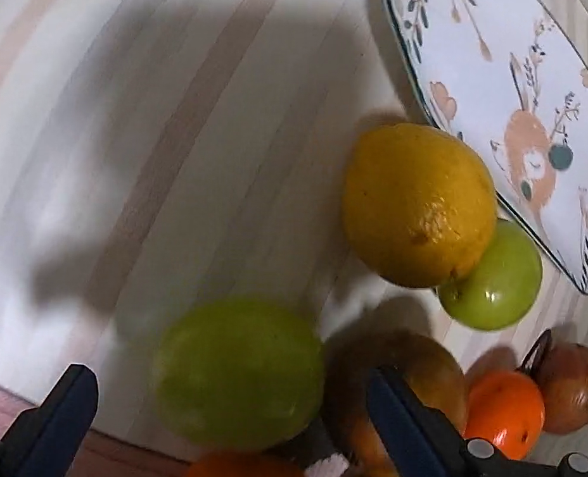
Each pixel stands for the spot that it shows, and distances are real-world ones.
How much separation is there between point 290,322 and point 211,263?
4.4cm

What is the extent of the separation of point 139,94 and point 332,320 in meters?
0.126

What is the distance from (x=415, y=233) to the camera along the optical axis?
4.80 inches

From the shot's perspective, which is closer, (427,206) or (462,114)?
(427,206)

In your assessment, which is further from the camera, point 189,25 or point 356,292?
point 356,292

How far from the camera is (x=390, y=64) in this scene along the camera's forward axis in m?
0.175

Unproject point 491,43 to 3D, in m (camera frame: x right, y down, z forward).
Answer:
(0.124, -0.118, 0.193)

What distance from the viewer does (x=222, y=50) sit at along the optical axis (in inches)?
5.74

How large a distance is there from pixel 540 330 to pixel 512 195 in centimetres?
11.7

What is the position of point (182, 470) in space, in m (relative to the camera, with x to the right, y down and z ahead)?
(-0.048, 0.108, 0.151)

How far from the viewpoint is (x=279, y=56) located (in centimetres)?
15.5

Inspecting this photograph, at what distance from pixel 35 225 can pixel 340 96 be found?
0.457 ft

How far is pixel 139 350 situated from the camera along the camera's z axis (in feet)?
0.465

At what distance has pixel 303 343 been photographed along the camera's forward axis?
0.397 ft

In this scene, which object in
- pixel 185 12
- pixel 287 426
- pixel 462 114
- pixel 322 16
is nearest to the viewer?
pixel 287 426

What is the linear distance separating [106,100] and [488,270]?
0.169 metres

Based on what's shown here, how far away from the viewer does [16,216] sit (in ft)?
0.396

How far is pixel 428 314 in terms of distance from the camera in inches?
7.57

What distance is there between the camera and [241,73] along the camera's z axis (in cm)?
14.9

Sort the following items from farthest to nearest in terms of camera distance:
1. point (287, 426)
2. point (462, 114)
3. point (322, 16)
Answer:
point (462, 114) → point (322, 16) → point (287, 426)

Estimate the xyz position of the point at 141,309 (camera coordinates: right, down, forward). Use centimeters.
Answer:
(-5.9, 2.8, 14.1)

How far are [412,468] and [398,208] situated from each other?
7.8 cm

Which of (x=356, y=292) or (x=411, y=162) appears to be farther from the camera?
(x=356, y=292)
